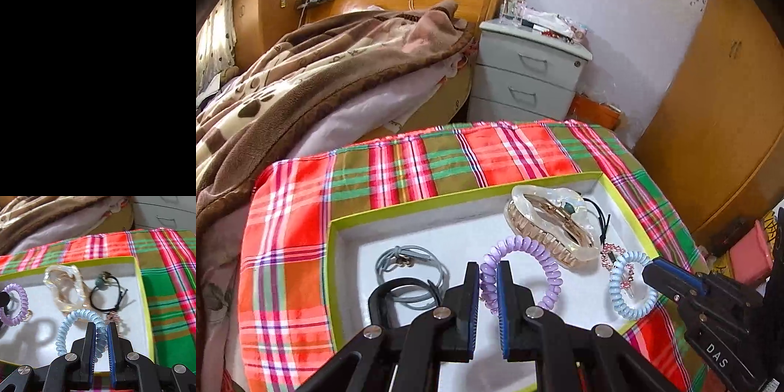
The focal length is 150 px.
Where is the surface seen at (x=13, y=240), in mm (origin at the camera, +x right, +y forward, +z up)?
(-306, 464, 191)

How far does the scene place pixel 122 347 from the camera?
0.290 feet

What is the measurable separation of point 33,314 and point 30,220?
0.47m

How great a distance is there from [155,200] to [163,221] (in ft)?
0.40

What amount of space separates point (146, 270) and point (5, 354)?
246 mm

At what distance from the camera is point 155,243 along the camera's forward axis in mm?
270

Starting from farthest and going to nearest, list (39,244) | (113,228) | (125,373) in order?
(113,228) → (39,244) → (125,373)

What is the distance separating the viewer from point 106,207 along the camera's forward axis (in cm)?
63.7

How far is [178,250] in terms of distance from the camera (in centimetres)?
24.5

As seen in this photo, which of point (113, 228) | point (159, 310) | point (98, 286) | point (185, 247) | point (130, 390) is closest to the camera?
point (130, 390)

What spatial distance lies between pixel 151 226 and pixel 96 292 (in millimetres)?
734

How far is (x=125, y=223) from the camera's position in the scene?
792 millimetres

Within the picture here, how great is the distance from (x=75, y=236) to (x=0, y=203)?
2164 mm

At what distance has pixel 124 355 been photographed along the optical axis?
3.14 inches

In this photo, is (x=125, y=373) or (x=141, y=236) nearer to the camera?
(x=125, y=373)

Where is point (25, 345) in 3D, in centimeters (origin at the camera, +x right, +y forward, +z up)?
(-9.8, 17.9, -6.9)

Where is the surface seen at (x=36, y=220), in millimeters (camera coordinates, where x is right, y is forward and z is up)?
(-240, 508, 283)

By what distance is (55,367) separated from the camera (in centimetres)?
6.8

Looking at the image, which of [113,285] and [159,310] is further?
[113,285]

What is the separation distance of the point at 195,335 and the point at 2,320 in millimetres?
234

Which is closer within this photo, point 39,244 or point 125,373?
point 125,373

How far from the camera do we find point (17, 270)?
299 millimetres

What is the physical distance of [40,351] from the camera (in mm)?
171
